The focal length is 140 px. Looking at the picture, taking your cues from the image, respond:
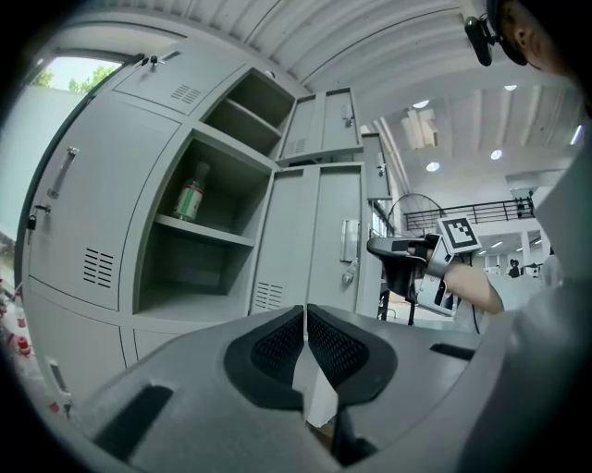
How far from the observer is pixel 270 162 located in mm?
382

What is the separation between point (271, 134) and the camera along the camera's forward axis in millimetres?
482

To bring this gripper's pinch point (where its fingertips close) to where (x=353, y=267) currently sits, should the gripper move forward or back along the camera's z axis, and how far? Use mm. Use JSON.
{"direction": "forward", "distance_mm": 116}

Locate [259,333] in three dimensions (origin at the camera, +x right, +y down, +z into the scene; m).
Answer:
(-0.022, 0.052, 0.065)

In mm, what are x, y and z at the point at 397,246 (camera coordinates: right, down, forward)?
(160, 15, 206)

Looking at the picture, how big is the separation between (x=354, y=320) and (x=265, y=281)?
0.887 ft

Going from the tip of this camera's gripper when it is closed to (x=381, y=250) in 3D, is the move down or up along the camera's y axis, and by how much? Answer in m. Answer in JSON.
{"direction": "up", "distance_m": 0.029}

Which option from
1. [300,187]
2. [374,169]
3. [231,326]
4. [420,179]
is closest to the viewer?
[231,326]

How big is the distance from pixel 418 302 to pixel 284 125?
74.7 cm

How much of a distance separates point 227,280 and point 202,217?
0.299 m

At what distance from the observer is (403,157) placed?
12.876ft

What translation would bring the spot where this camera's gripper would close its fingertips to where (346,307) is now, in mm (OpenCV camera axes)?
(68, 65, 104)

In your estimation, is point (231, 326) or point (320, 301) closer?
point (231, 326)

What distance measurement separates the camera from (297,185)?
339 millimetres

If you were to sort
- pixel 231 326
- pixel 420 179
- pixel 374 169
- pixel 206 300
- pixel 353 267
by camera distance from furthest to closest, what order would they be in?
pixel 420 179
pixel 374 169
pixel 206 300
pixel 353 267
pixel 231 326

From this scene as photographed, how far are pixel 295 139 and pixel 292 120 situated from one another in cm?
14.2

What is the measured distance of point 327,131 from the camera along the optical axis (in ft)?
1.218

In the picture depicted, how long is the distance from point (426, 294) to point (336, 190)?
24.8 cm

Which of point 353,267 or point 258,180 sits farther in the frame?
point 258,180

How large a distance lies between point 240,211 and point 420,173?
6807mm

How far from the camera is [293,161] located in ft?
1.275

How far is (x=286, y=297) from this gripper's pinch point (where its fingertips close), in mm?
179

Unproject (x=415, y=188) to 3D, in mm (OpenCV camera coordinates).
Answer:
(4792, -2014, 4726)

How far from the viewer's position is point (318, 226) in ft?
0.915

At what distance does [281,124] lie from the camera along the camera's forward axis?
1.825ft

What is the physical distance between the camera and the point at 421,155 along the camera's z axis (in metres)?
3.622

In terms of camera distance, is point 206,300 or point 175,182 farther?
point 206,300
